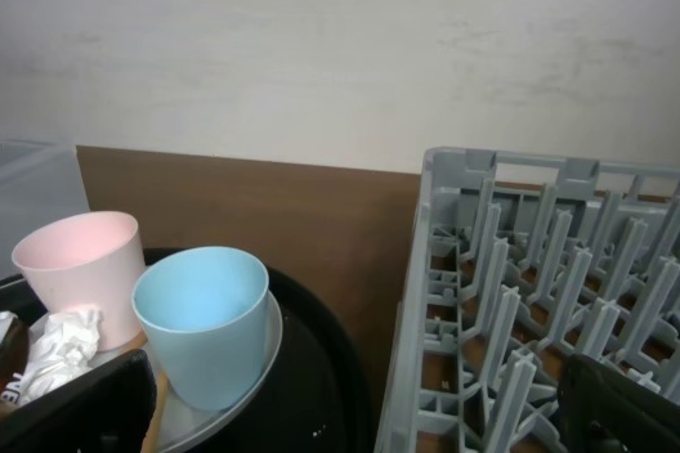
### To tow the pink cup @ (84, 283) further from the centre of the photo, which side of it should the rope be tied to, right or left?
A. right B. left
B

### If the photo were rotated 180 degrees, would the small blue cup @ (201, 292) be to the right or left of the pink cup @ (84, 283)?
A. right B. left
B

